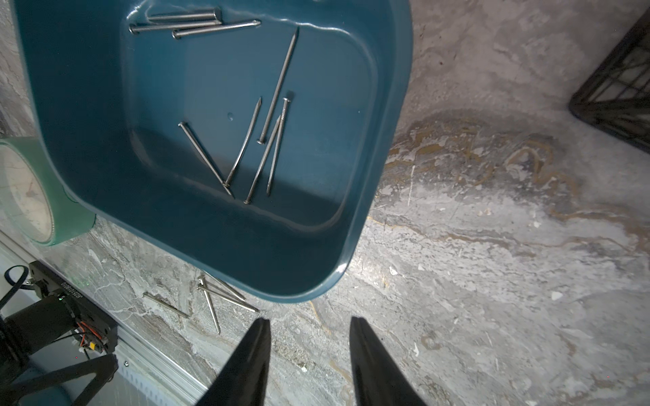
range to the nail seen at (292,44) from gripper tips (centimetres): 18.6
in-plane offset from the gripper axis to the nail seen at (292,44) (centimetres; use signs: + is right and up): (-2.0, 11.1)
